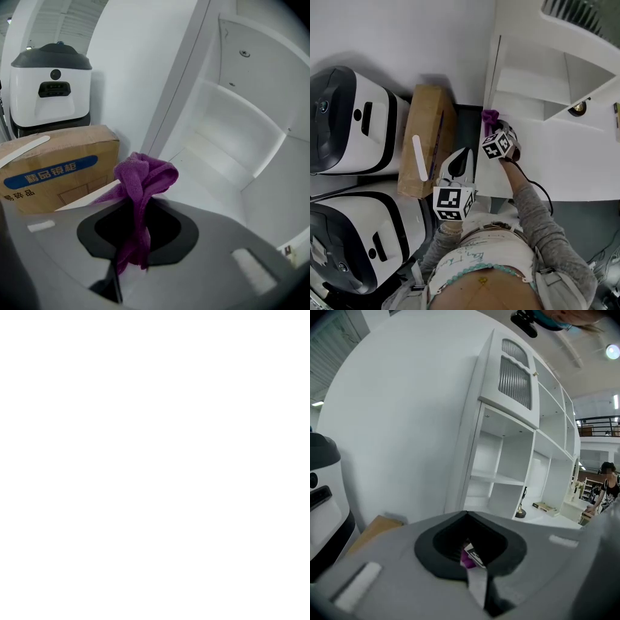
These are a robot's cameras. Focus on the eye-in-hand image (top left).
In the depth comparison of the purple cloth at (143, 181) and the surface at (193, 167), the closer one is the purple cloth at (143, 181).
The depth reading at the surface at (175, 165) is 21 centimeters.
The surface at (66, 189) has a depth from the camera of 29 centimeters.
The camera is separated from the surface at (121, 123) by 50 centimeters.
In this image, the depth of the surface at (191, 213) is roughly 7 centimeters.
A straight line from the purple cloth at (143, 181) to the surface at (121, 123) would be 49 centimeters long.
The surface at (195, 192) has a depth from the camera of 17 centimeters.
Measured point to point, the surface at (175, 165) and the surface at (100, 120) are 71 centimeters apart.
